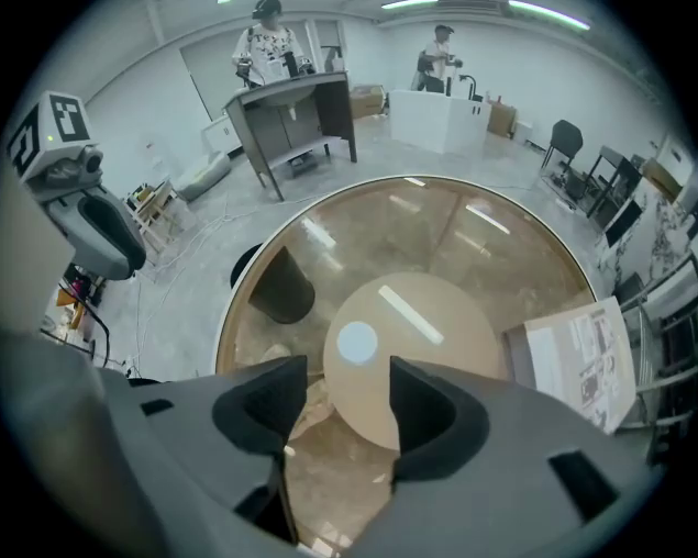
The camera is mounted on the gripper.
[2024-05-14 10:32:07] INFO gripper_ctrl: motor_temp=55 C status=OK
- Find the distance between the disc at pixel column 358, row 343 and the camera.
- 378 mm
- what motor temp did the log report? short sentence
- The log reported a motor temp of 55 C.
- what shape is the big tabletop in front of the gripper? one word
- Round
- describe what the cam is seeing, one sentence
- A fisheye view past dark gripper jaws over a round, shiny table with a pale blue-white disc and a cardboard box on it, in a white-walled room with two people standing at desks in the back.
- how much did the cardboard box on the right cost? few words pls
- Can't tell from a photo.
- Based on this photo, what's the distance between the disc at pixel column 358, row 343 and the surface at column 430, row 301?
- 214 mm
- Can you tell how far the surface at column 229, row 243 is from the camera?
- 931 mm
- So how far away from us is the surface at column 314, row 141 in this picture?
- 1181 mm
